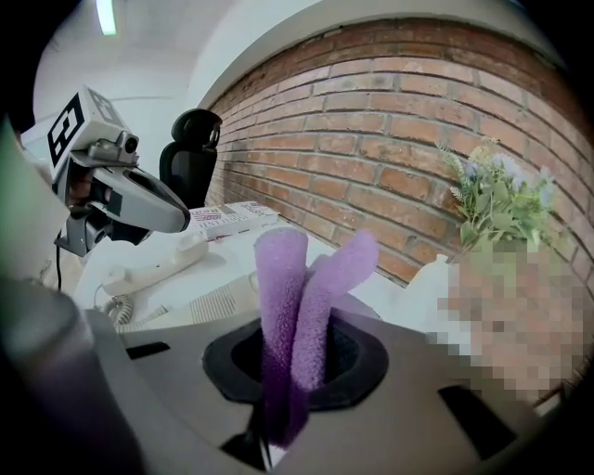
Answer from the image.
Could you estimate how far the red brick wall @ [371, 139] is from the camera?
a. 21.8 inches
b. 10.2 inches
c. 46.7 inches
b
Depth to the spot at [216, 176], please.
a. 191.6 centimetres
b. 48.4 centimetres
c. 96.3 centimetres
c
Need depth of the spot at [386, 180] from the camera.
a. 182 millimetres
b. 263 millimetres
b
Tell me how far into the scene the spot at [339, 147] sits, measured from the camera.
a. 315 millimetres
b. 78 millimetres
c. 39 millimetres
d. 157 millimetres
a
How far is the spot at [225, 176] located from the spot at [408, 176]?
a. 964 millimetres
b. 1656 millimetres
a
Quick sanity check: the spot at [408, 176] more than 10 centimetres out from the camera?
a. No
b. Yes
b
